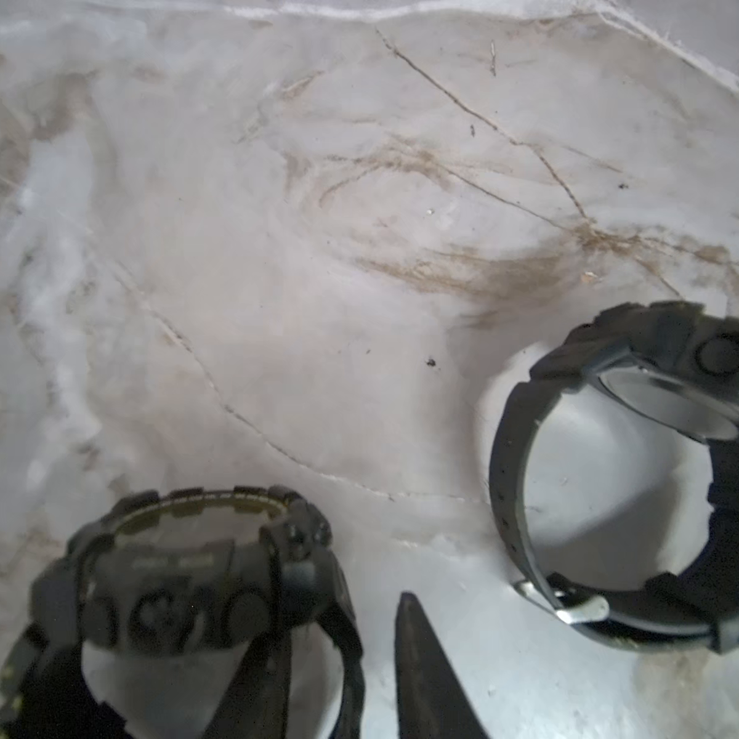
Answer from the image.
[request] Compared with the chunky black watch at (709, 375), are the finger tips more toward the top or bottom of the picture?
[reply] Bottom.
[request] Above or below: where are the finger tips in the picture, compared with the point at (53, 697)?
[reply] Above.
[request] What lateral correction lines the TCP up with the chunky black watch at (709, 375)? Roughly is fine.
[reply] 8 centimeters right.
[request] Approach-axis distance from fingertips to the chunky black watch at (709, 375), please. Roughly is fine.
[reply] 2 centimeters.
